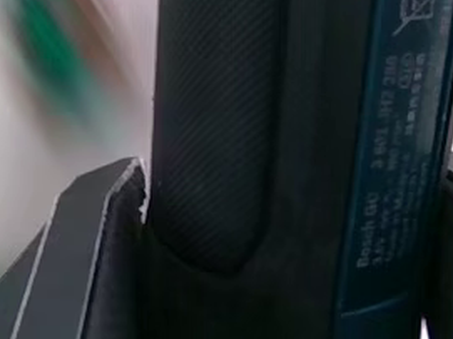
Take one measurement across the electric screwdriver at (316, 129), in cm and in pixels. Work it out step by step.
True size ≈ 3.3 cm
Endpoints: (155, 121), (452, 136)
Apparent size = √((452 − 155)² + (136 − 121)²) = 297 px
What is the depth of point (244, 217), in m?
0.070
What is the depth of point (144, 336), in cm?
8.1
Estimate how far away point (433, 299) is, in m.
0.081
